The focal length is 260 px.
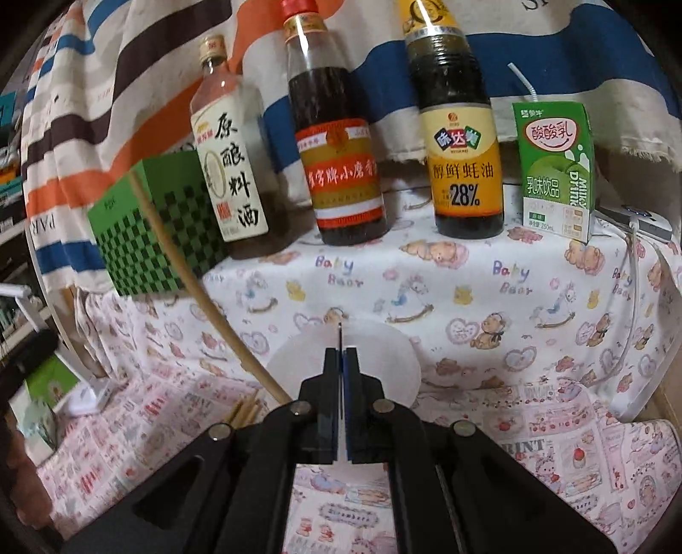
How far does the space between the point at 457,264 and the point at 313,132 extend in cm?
14.5

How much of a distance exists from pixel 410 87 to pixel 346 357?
20.5 cm

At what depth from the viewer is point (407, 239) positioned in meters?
0.20

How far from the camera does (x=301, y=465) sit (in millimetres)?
185

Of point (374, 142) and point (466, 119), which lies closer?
point (466, 119)

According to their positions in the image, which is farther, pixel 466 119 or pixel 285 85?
pixel 285 85

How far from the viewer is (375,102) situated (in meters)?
0.19

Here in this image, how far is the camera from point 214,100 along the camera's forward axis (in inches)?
6.81

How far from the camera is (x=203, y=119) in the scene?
0.18m

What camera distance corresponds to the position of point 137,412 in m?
0.25

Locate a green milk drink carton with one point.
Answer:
(553,170)

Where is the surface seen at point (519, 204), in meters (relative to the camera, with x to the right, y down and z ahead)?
(0.173, -0.079, 0.197)

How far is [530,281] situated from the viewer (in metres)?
0.15

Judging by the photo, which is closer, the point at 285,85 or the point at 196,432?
the point at 285,85

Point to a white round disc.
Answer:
[379,362]

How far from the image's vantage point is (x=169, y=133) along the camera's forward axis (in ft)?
0.85

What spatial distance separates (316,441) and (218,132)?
24.5 centimetres

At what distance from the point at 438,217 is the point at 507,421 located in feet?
0.62

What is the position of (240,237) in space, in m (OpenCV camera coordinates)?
(-0.096, -0.049, 0.238)
